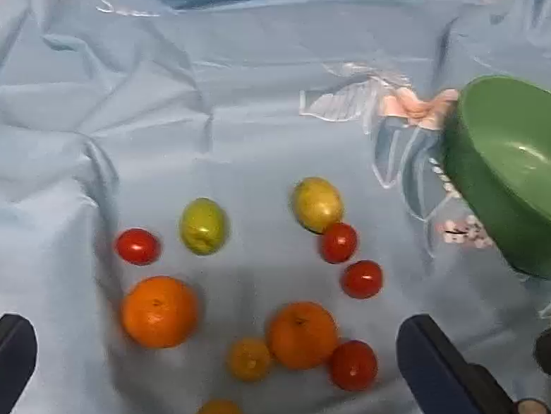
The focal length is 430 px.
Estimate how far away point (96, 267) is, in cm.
26.8
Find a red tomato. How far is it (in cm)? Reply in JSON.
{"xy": [353, 365], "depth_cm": 23.3}
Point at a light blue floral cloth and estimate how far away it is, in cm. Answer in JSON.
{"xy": [192, 73], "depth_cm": 44.4}
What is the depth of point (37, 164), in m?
0.33
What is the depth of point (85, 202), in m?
0.30
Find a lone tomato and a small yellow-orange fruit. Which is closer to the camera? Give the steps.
Lone tomato: at (138, 246), depth ≈ 29.5 cm
Small yellow-orange fruit: at (250, 359), depth ≈ 24.0 cm
Compare the depths: 24.0 < 29.5
Closer to the camera: small yellow-orange fruit
